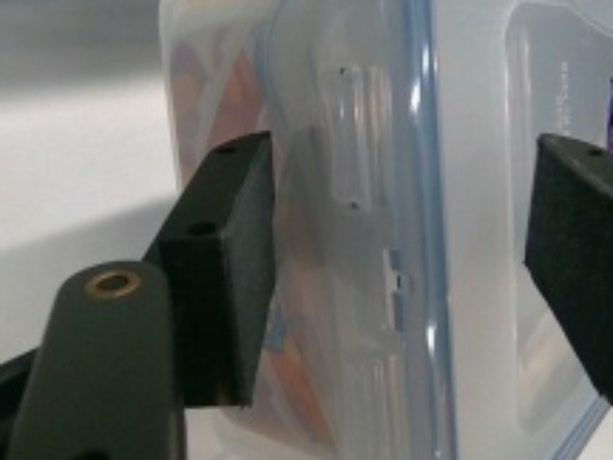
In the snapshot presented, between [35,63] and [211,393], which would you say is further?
[35,63]

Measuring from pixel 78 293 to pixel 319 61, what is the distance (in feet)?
0.174

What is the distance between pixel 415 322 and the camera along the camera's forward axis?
0.316ft

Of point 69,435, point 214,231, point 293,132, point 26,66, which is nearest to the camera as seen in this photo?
point 69,435

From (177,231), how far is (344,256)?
33 millimetres

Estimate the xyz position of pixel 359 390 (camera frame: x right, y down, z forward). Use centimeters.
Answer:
(0.9, 2.8, 11.0)

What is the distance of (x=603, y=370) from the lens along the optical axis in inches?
3.34

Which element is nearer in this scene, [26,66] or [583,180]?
[583,180]

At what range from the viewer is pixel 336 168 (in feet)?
0.336

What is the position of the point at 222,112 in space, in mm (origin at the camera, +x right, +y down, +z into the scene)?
(-18, -26, 139)

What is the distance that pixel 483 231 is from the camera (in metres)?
0.122

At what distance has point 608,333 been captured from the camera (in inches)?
3.27

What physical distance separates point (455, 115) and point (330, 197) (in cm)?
2.7

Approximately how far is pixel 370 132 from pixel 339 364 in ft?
0.144

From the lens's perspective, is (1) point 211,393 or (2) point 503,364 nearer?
(1) point 211,393

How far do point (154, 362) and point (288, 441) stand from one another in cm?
7.7

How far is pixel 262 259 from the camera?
101 mm

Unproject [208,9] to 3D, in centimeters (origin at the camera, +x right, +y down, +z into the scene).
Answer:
(-2.2, -4.9, 13.7)

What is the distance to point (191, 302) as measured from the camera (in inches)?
3.30

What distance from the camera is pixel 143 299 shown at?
0.074m

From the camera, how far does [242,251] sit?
0.089 metres

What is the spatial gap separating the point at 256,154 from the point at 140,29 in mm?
144

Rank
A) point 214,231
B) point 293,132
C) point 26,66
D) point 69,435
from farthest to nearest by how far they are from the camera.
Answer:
point 26,66 > point 293,132 > point 214,231 > point 69,435
